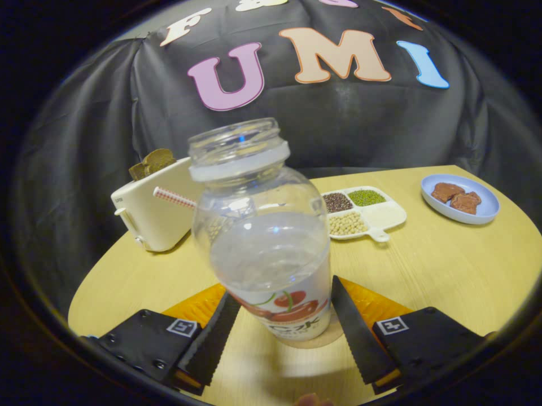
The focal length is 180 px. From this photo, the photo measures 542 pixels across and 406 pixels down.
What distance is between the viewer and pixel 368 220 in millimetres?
270

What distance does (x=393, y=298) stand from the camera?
0.15 metres

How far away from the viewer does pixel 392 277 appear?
0.577 ft

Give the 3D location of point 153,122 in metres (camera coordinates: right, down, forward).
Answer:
(-0.572, -0.441, 0.672)

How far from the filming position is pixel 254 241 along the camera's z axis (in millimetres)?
71

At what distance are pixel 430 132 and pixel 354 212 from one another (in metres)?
0.54

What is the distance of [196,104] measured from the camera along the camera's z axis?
59.1 centimetres

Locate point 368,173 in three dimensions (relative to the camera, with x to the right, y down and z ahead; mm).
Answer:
(285, -102, 488)

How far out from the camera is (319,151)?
0.60m

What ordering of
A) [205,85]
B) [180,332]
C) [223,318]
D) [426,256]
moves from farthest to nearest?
[205,85]
[426,256]
[223,318]
[180,332]

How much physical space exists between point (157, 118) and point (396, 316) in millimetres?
1000

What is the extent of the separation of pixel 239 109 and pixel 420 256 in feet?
2.27

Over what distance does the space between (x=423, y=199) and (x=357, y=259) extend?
248mm

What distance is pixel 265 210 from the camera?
0.07m

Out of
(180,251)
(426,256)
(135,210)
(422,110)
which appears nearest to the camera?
(426,256)

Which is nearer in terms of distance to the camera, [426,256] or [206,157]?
[206,157]

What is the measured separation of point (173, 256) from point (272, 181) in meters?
0.35

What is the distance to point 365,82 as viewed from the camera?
1.379 feet

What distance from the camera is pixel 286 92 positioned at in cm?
50.9

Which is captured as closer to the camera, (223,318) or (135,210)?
(223,318)

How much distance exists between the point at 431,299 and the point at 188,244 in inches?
16.96

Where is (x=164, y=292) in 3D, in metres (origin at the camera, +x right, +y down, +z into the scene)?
(-0.186, 0.168, 0.237)
